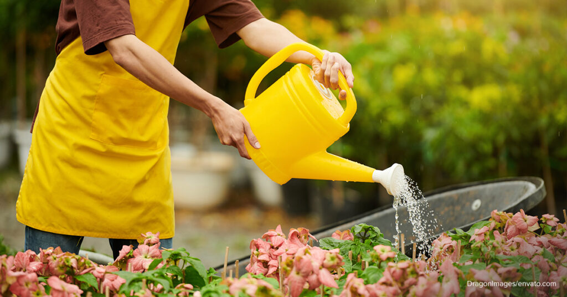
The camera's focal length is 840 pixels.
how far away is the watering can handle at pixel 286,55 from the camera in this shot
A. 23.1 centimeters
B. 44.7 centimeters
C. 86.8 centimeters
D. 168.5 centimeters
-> D.
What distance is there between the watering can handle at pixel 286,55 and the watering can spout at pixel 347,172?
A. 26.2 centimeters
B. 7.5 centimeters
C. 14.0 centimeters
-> A.
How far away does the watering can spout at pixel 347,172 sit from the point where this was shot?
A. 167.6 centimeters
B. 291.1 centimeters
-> A.
